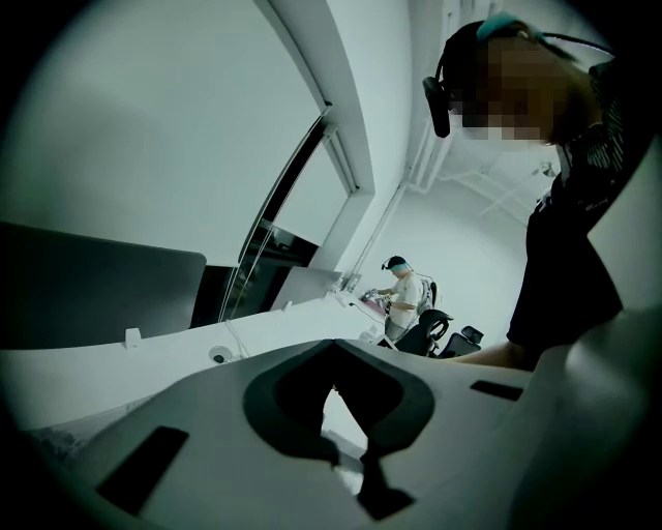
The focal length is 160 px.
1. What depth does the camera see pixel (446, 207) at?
2.171 metres
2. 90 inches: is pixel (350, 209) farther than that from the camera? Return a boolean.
False
